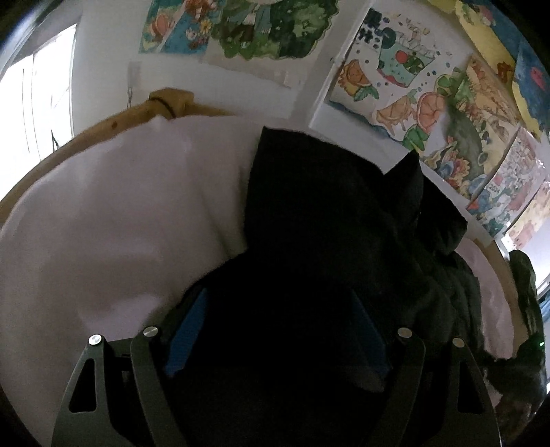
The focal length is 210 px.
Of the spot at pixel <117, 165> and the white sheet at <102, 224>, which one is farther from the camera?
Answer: spot at pixel <117, 165>
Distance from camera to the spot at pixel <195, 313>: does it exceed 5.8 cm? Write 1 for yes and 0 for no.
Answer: 1
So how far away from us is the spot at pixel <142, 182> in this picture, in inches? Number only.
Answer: 6.2
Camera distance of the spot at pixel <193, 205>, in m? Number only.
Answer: 0.172
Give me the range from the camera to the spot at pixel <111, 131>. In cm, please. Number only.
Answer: 26.6
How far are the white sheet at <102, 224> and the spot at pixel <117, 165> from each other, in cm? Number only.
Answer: 7.6
